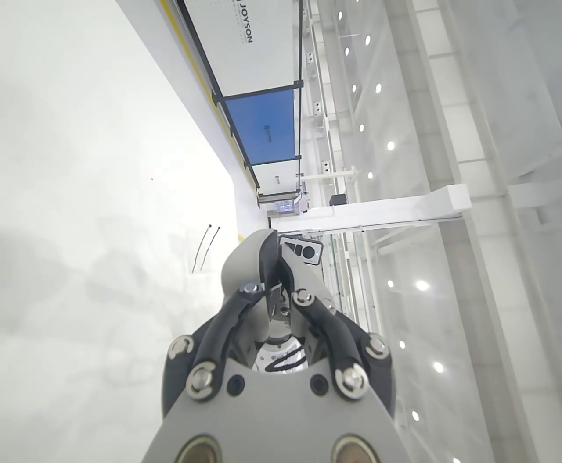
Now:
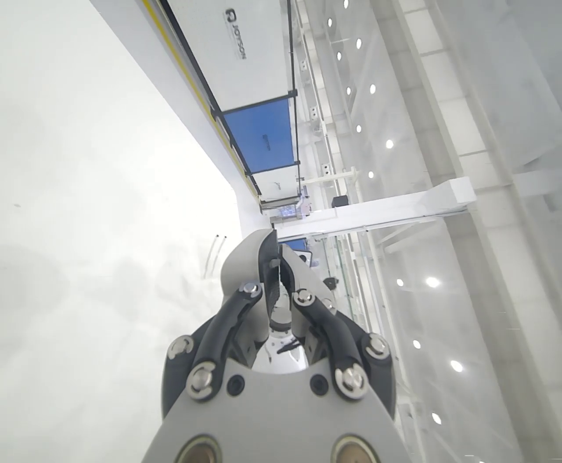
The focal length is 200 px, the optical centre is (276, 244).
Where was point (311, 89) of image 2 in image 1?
[316, 83]
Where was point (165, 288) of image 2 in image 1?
[151, 281]
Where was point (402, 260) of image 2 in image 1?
[395, 262]
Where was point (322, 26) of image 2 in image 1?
[331, 18]
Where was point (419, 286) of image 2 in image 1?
[409, 288]
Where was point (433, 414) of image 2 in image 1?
[412, 412]
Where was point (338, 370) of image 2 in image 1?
on the gripper
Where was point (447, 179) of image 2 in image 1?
[445, 184]
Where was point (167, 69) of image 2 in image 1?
[168, 48]
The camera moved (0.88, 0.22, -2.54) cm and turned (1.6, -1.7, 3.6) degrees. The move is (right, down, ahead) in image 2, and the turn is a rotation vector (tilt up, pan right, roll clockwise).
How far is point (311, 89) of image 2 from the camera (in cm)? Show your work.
In image 1: (316, 83)
Lens distortion: small
Corrected for the turn = (316, 83) rotated by (-1.6, 1.7, -3.6) degrees = (311, 89)
Disparity in x = 311 - 311 = 0 px, too small to triangulate
Depth by eye ~ 461.9 cm
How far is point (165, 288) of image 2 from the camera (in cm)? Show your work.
In image 1: (151, 281)
Lens distortion: small
Corrected for the turn = (151, 281) rotated by (-1.6, 1.7, -3.6) degrees = (161, 294)
Disparity in y = 294 - 288 = 6 px, too small to triangulate
Depth by eye ~ 31.0 cm
